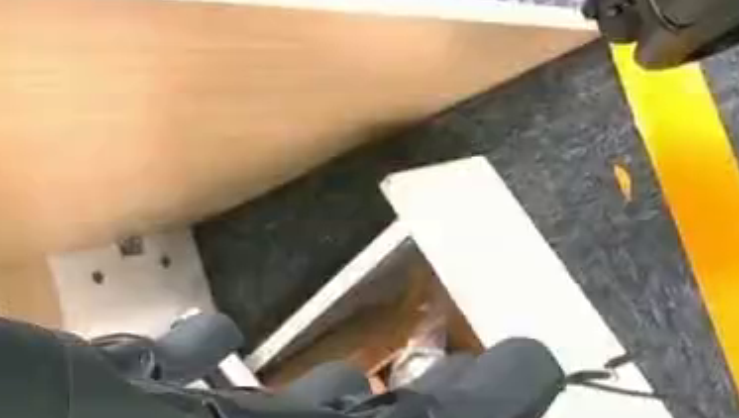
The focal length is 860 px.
Input: Which is further into the scene, pixel x=74, y=141 or pixel x=692, y=193? Reply in plain English.
Output: In this photo, of pixel x=74, y=141 and pixel x=692, y=193, the more distant one is pixel x=692, y=193.
Input: Distance to pixel x=288, y=199 exceeds distance to pixel x=682, y=286 by how much? Answer in cm. Reply in plain English.
Output: From the camera, pixel x=288, y=199 is more distant than pixel x=682, y=286 by 17.7 cm.
Input: I want the one farther from the camera, pixel x=270, y=2 or pixel x=321, y=155. Reply in plain English.
Output: From the camera's viewpoint, the farther of pixel x=270, y=2 and pixel x=321, y=155 is pixel x=321, y=155.
Input: How far is pixel x=288, y=199 located from pixel x=74, y=141? Answer in cm. Reply in plain English.
Output: Going straight from pixel x=288, y=199 to pixel x=74, y=141 covers 34.5 cm.
Input: How far off is pixel x=607, y=185 from whoever took this picture? Answer in cm. Reply in plain English.
Output: Pixel x=607, y=185 sits 56.8 cm from the camera.
Input: How much is the distance from pixel x=321, y=155 to pixel x=682, y=286? Answer in cm. Reply in plain English.
Output: The real-world distance between pixel x=321, y=155 and pixel x=682, y=286 is approximately 26.7 cm.
